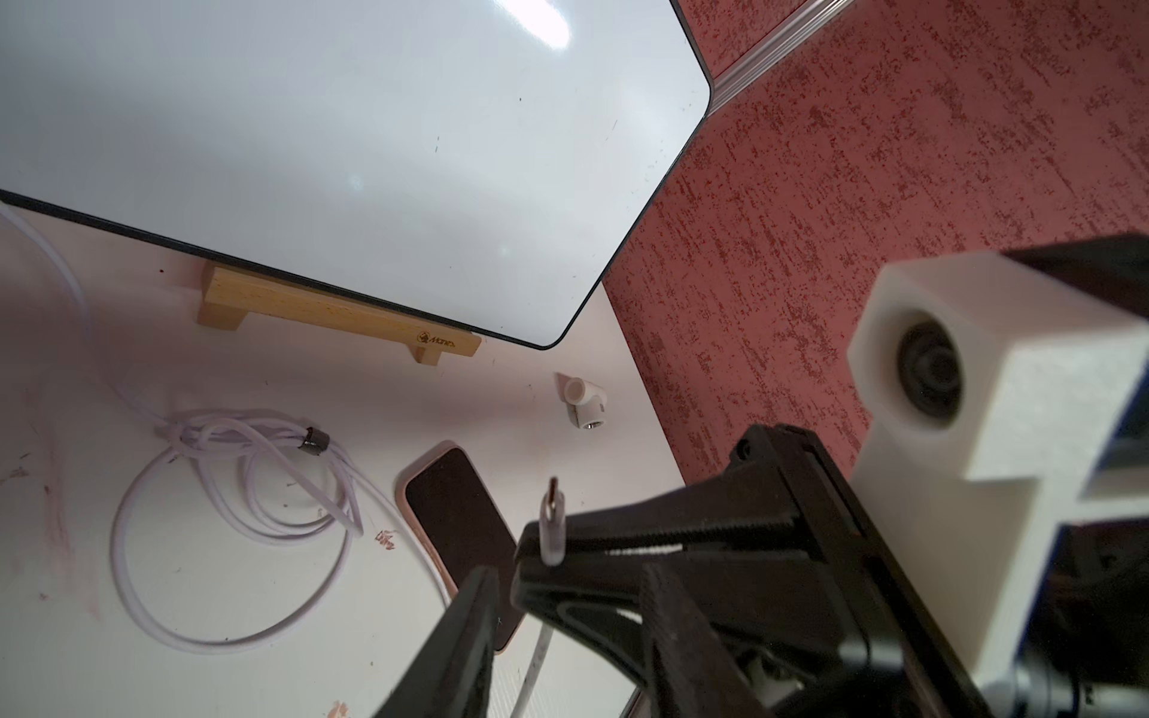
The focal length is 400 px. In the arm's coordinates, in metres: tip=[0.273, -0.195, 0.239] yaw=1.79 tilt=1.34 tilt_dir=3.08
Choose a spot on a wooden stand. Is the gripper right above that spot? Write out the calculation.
Wooden stand: at (237, 292)
Spot straight below the gripper: (229, 672)
Offset right in the picture ≈ -0.092 m
Offset up in the picture ≈ 0.155 m
Picture right, in the arm's axes = (cos(yaw), sin(yaw)) = (cos(1.79), sin(1.79)) = (-0.217, 0.976)
Picture up, in the arm's axes = (-sin(yaw), cos(yaw)) = (-0.976, -0.217)
Move = offset right * picture right + offset up * picture up = -0.092 * (-0.217, 0.976) + 0.155 * (-0.976, -0.217) = (-0.131, -0.123) m
Goal = tip + move = (0.273, -0.195) + (-0.131, -0.123) = (0.142, -0.318) m
Distance to move = sqrt((-0.131)^2 + (-0.123)^2) = 0.180 m
Lined up (within 0.02 m)? 0.180 >= 0.02, so no
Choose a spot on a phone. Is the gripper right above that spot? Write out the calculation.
Phone: at (444, 502)
Spot straight below the gripper: (229, 672)
Offset right in the picture ≈ 0.098 m
Offset up in the picture ≈ 0.114 m
Picture right, in the arm's axes = (cos(yaw), sin(yaw)) = (cos(1.79), sin(1.79)) = (-0.217, 0.976)
Picture up, in the arm's axes = (-sin(yaw), cos(yaw)) = (-0.976, -0.217)
Move = offset right * picture right + offset up * picture up = 0.098 * (-0.217, 0.976) + 0.114 * (-0.976, -0.217) = (-0.133, 0.071) m
Goal = tip + move = (0.273, -0.195) + (-0.133, 0.071) = (0.140, -0.124) m
Distance to move = sqrt((-0.133)^2 + 0.071^2) = 0.151 m
Lined up (within 0.02 m)? 0.151 >= 0.02, so no
